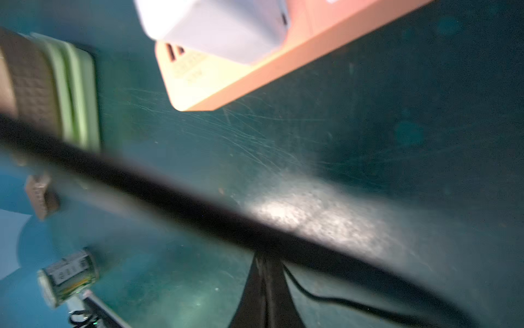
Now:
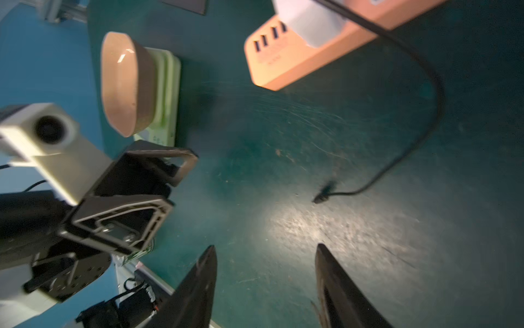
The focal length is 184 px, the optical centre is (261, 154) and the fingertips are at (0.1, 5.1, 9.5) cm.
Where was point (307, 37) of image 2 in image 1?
[226, 54]
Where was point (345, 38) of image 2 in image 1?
[291, 52]
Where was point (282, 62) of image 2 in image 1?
[205, 82]
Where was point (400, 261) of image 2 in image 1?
out of view
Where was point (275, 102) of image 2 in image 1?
[212, 126]
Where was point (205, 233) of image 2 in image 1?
[149, 271]
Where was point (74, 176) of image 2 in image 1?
out of view
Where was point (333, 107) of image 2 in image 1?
[284, 141]
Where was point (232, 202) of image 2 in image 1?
[175, 241]
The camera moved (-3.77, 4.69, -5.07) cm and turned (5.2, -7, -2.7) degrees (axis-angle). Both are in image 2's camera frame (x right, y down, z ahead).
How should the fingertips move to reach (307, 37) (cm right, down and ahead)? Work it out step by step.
Match in image 1: (226, 54)
Lens distortion: small
With the camera's turn undone = (226, 54) rotated by (-5.2, 7, 2.7) degrees = (254, 75)
Shift in x = 254 - 307 = -53 px
Pixels from centre = 254 - 261 = -7 px
Depth = (focal length * move right - pixels from centre * move ahead) / shift = (184 * (-3.77) - (-7) * (-5.07)) / (-53) = (-693.68 - 35.49) / (-53) = -729.17 / (-53) = 13.8 cm
Right of the camera: about 3.5 cm
Down from the camera: about -8.2 cm
From the fingertips = (right, down, depth) - fingertips = (3.5, -8.2, 13.8) - (0.1, 5.1, 9.5) = (3.4, -13.3, 4.3) cm
Would the fingertips close on that exact spot? no
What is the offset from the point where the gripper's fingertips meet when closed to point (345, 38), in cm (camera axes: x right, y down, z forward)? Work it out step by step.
Match in image 1: (291, 52)
Lens distortion: small, but non-square pixels can throw off triangulation
Estimated depth: about 14.4 cm
Right of the camera: about 6.6 cm
Down from the camera: about -8.5 cm
From the fingertips = (right, down, depth) - fingertips = (6.6, -8.5, 14.4) - (0.1, 5.1, 9.5) = (6.5, -13.6, 4.9) cm
Would the fingertips close on that exact spot? no
